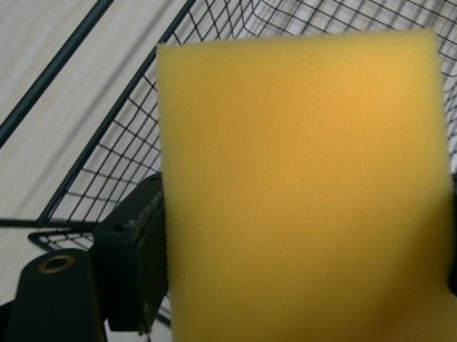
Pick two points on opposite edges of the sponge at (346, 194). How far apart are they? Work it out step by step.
True span ≈ 6.9 cm
Edge pixels: (166, 205), (451, 189)
Span in the image = √((451 - 166)² + (205 - 189)²) = 285 px
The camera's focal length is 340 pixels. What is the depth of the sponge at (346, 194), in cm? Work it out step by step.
Distance = focal length × true span / span in the image = 340 × 6.9 / 285 = 8.2 cm
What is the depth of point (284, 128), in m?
0.078
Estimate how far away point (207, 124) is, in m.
0.078
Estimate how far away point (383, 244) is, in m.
0.079
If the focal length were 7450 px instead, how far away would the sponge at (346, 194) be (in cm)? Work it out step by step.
Distance = focal length × true span / span in the image = 7450 × 6.9 / 285 = 180.4 cm
